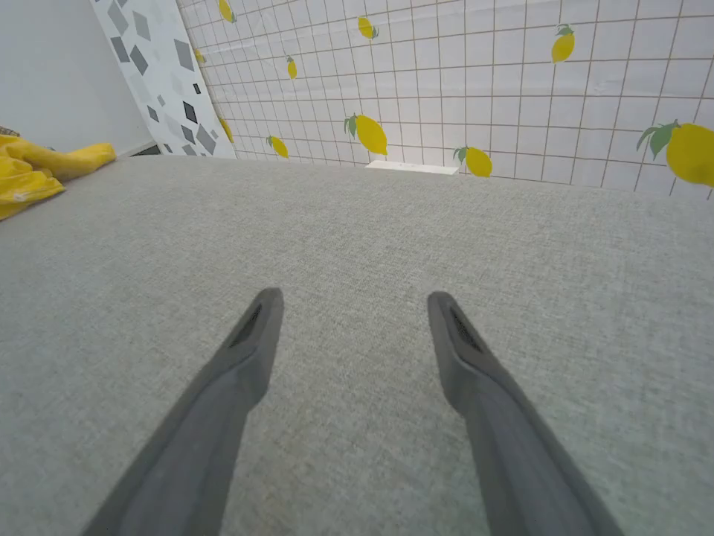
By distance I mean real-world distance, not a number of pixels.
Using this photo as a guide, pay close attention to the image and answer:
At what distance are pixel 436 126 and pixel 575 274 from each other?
27.14 inches

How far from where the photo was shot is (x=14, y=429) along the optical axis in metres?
0.130

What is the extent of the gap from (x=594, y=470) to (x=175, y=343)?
15.0 cm

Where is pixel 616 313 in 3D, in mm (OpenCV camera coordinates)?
(89, 16, 127)

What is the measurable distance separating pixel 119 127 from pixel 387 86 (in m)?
1.582

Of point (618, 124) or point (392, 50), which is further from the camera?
point (392, 50)

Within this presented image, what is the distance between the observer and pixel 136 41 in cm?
117.8

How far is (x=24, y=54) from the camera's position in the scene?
136.6 cm

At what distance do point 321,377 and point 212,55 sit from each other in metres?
1.176

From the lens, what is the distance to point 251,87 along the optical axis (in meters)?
1.007

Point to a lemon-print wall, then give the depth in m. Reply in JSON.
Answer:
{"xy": [538, 89], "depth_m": 0.618}

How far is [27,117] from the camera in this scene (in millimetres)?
1437

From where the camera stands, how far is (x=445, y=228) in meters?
0.186

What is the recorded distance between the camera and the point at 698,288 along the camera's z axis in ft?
0.425

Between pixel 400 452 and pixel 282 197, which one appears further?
pixel 282 197

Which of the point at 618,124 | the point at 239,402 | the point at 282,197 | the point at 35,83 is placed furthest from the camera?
the point at 35,83

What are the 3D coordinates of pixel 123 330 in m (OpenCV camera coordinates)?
(-0.108, 0.029, 0.165)

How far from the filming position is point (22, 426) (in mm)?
131
